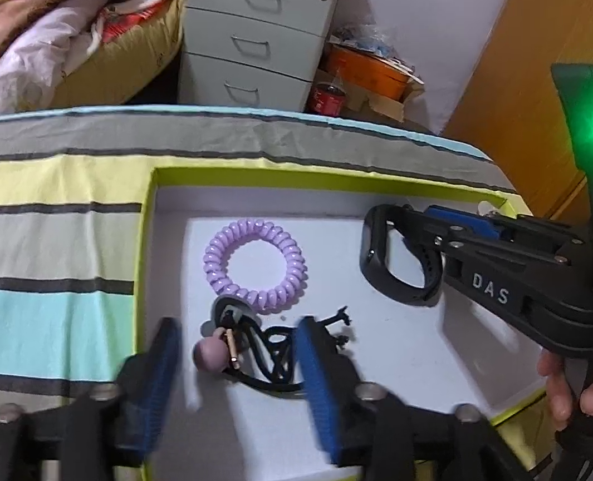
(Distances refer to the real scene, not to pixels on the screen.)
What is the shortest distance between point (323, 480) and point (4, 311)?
16.2cm

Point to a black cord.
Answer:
(211, 353)

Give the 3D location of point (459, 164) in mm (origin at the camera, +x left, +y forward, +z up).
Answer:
(-180, 335, 80)

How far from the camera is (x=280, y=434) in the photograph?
0.423ft

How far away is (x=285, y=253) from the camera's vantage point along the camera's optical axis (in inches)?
7.21

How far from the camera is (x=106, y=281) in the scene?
146 mm

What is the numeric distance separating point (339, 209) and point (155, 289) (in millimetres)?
121

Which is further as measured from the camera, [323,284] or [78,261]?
[323,284]

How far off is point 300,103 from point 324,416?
966mm

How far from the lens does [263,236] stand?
7.33 inches

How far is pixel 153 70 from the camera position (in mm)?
745

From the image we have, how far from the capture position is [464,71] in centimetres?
116.9

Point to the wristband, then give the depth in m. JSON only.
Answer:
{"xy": [397, 256], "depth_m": 0.214}

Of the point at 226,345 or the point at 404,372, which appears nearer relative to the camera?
the point at 226,345

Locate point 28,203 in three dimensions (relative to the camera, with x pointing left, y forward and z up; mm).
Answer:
(156, 156, 22)

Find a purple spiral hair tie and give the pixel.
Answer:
[255, 264]

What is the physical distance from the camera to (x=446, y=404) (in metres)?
0.160

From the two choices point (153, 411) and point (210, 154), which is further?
point (210, 154)

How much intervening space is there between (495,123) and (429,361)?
3.495ft

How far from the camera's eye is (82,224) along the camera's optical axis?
16.0 centimetres
